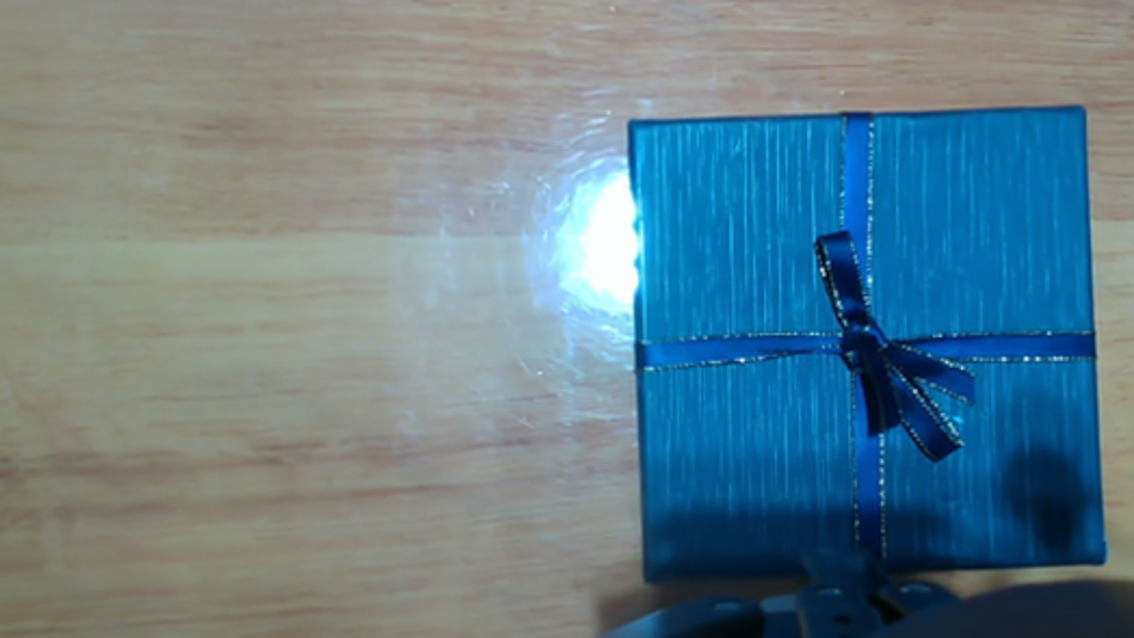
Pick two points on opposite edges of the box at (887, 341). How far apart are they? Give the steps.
Physical span ≈ 14.8 cm
Edge pixels: (638, 351), (1092, 334)
Span in the image = √((1092 − 638)² + (351 − 334)²) = 454 px
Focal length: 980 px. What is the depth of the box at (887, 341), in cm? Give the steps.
Distance = focal length × physical span ÷ span in the image = 980 × 14.8 ÷ 454 = 31.9 cm
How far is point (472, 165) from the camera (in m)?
0.39
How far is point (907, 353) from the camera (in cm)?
31.5
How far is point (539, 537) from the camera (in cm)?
39.0
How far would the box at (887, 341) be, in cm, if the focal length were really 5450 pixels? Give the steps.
Distance = focal length × physical span ÷ span in the image = 5450 × 14.8 ÷ 454 = 177.7 cm
